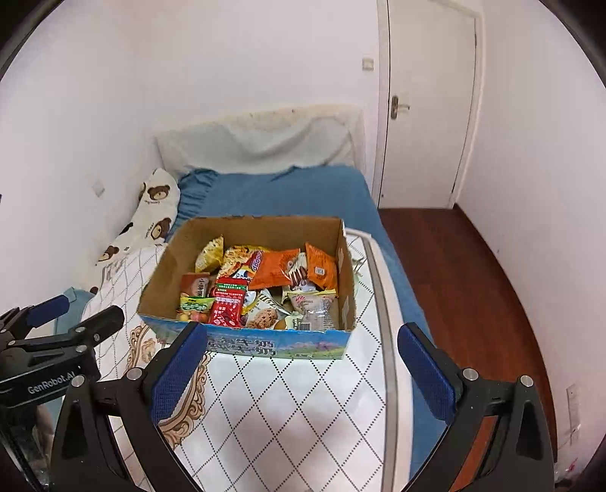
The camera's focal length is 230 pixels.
Q1. Nearer to camera: the spot at pixel column 212, row 273, or the spot at pixel column 286, row 69?
A1. the spot at pixel column 212, row 273

Q2. What's the camera's distance to the spot at pixel column 384, row 72 (mm)?
A2. 1153 mm

Q3. what depth is the spot at pixel column 134, row 146 at
In mm, please.
A3. 1157 mm

Q4. Estimate the true distance between the spot at pixel column 134, row 146 and the spot at pixel column 384, row 72. In mm, please.
A4. 1760 mm

Q5. Not the pixel distance, the real one: how far is the spot at pixel column 212, row 273 from the spot at pixel column 141, row 124 (mm)?
A5. 1514 mm

